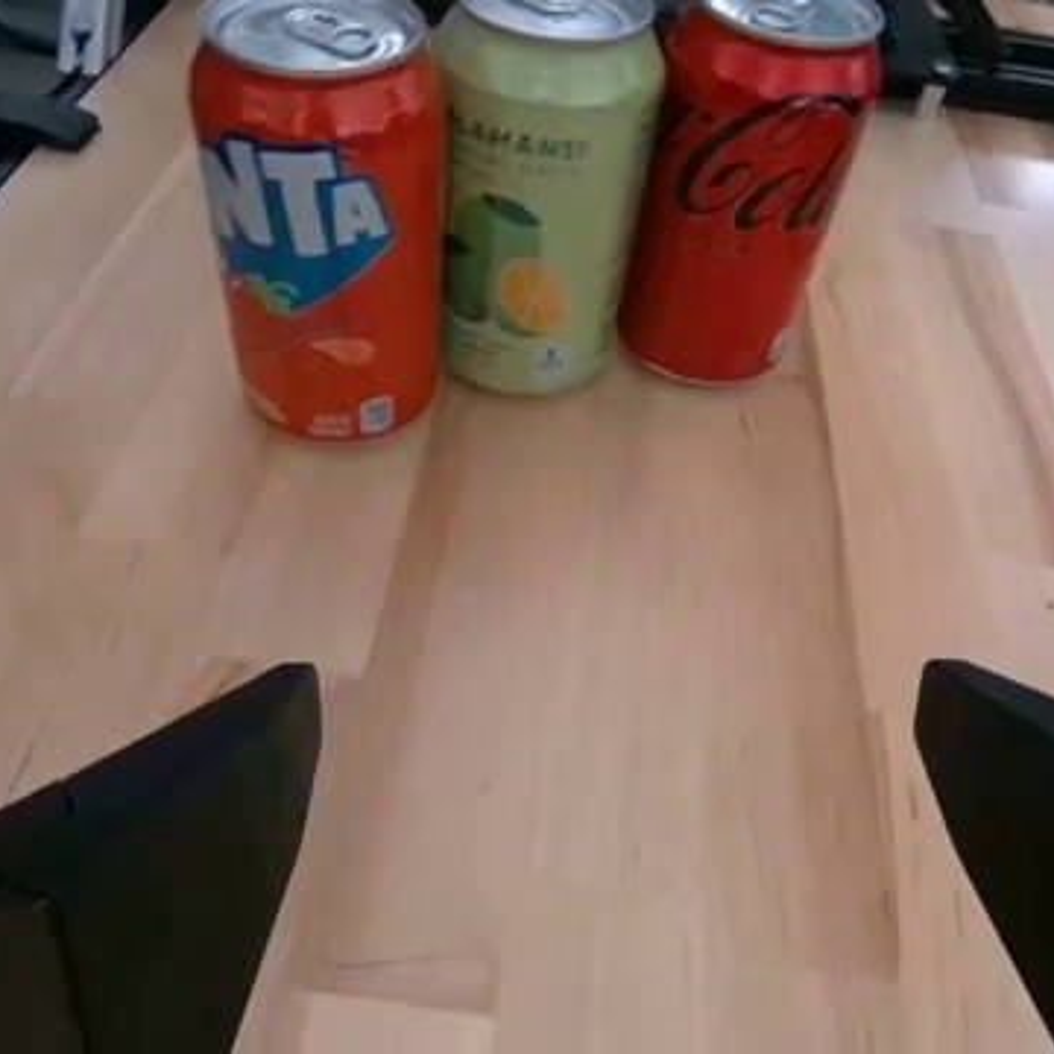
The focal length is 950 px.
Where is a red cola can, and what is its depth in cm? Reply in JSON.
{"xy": [771, 83], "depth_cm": 26.2}
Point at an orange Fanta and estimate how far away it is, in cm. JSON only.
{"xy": [317, 89], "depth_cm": 22.4}
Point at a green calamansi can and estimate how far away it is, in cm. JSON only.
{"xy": [551, 60], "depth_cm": 24.8}
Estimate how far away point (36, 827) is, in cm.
6.7
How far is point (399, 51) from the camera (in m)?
0.232
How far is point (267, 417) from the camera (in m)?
0.305
